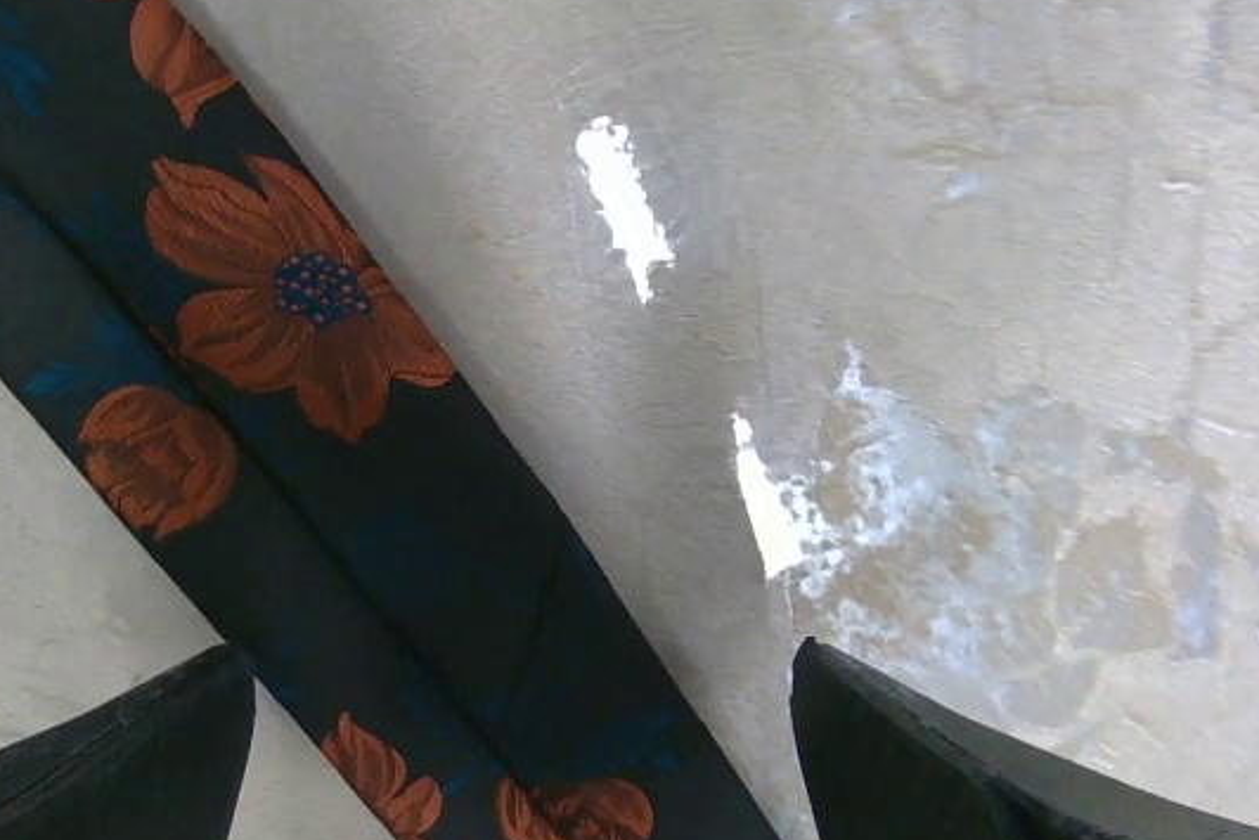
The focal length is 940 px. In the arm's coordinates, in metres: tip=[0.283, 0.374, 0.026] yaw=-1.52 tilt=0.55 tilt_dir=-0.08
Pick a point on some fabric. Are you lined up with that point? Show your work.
Fabric: pixel (31, 131)
Where the gripper would land: (517, 647)
Offset right in the image ≈ -0.064 m
Offset up in the image ≈ 0.078 m
Image right, in the arm's axes = (cos(yaw), sin(yaw)) = (cos(-1.52), sin(-1.52)) = (0.051, -0.999)
Image up, in the arm's axes = (-sin(yaw), cos(yaw)) = (0.999, 0.051)
Move = offset right · image right + offset up · image up = -0.064 · (0.051, -0.999) + 0.078 · (0.999, 0.051) = (0.075, 0.068) m
Target = tip + move = (0.283, 0.374) + (0.075, 0.068) = (0.358, 0.442) m
Distance to move = √(0.075² + 0.068²) = 0.101 m
Lined up (within 0.02 m)? 0.101 ≥ 0.02, so no
